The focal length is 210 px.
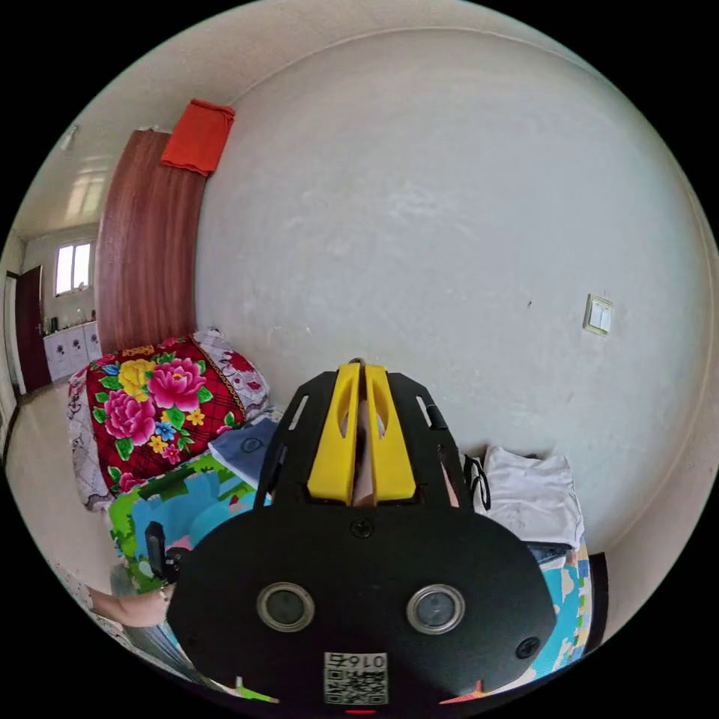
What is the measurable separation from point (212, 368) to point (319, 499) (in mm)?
976

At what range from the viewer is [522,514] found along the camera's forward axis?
35.3cm

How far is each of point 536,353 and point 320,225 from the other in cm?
81.0

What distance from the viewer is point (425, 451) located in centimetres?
6.9

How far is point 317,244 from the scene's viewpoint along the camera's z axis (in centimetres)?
67.1

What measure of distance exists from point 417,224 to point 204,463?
1071 mm

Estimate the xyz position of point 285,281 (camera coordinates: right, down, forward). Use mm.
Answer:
(-302, -338, 775)

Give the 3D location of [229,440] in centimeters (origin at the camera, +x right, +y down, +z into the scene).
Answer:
(-51.1, 29.0, 69.7)

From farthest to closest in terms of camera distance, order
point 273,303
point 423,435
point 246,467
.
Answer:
point 273,303
point 246,467
point 423,435

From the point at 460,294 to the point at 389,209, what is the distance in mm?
334

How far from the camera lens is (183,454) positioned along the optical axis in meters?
0.559

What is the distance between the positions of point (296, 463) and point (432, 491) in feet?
0.149

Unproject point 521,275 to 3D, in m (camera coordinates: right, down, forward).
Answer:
(0.432, -0.242, 0.441)

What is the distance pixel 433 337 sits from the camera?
599mm

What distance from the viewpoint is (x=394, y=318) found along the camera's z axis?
635mm

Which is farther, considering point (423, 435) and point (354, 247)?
point (354, 247)

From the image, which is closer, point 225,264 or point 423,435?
point 423,435

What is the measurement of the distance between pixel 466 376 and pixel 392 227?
1.638 feet

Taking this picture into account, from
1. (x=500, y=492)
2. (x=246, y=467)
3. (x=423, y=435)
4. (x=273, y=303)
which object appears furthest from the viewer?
(x=273, y=303)

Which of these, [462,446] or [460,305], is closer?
[460,305]

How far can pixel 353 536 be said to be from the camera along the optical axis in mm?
43

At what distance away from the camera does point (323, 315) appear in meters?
0.740

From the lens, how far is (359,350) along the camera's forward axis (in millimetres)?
718
